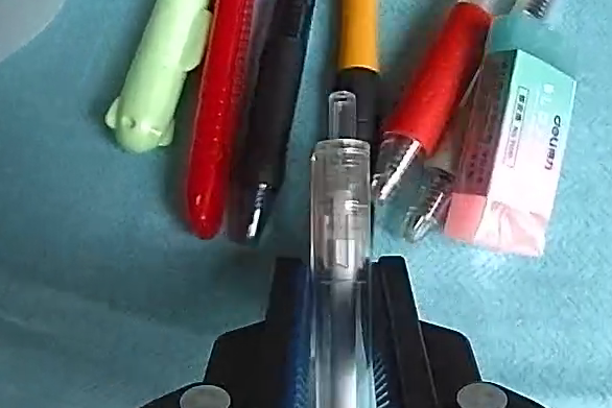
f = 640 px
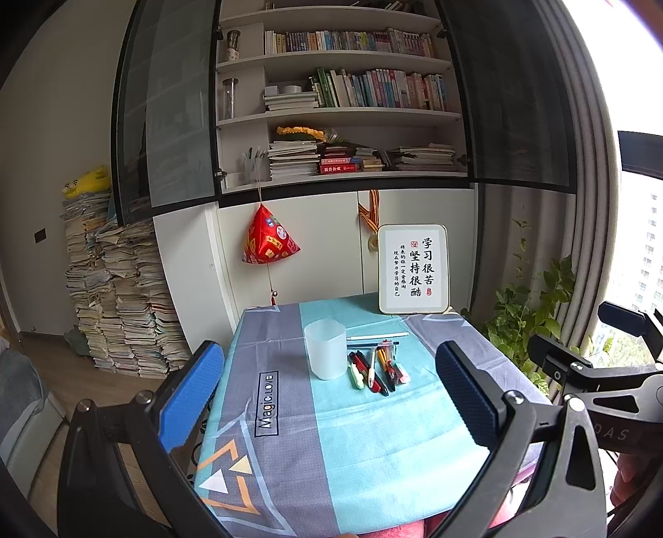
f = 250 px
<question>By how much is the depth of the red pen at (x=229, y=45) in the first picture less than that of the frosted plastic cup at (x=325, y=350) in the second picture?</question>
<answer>11.1 inches</answer>
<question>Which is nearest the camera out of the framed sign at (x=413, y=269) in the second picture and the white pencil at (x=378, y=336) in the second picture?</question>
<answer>the white pencil</answer>
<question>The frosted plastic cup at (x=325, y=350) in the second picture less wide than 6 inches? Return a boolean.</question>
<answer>true</answer>
